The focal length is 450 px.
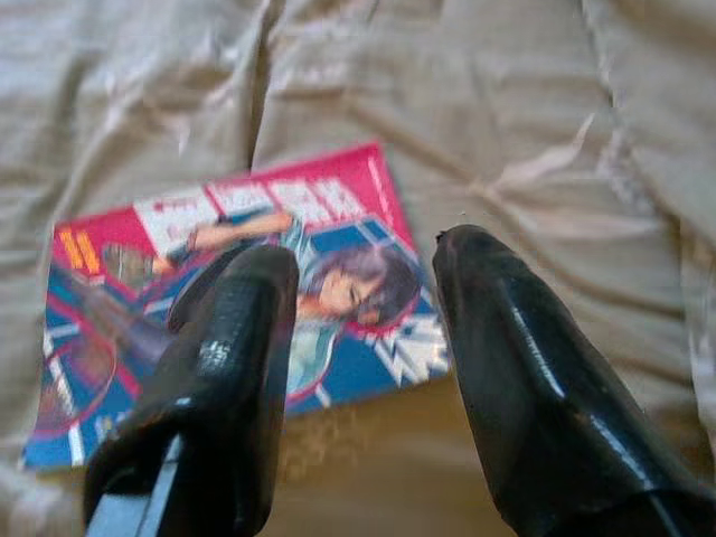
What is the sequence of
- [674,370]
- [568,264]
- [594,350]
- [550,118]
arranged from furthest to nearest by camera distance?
[550,118] > [568,264] > [674,370] > [594,350]

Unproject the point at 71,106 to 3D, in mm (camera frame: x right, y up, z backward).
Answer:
(-204, 115, -324)

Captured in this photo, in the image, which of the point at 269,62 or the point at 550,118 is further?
the point at 269,62

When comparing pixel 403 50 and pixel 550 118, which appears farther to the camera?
pixel 403 50

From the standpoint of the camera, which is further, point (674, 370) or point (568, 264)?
point (568, 264)

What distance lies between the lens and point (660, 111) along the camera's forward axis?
0.763 ft

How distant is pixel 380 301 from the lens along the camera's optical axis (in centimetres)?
23.4

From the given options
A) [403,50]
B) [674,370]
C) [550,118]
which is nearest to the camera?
[674,370]

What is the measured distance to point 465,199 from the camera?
26.7 cm

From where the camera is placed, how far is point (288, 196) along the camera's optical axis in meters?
0.27

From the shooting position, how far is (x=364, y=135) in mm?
292

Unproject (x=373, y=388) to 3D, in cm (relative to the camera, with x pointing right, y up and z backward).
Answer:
(1.0, -6.0, -21.7)

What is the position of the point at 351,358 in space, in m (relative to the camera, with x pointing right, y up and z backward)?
(-0.001, -0.047, -0.224)

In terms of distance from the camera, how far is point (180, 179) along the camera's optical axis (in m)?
0.29

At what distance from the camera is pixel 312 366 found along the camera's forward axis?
224 millimetres

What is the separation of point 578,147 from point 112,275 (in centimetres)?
28.5

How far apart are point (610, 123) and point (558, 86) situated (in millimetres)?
42

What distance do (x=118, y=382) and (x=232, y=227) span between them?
101 mm

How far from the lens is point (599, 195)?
252mm

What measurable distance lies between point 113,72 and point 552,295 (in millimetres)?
368

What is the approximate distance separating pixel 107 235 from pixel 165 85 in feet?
0.41

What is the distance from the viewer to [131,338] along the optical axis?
241 mm
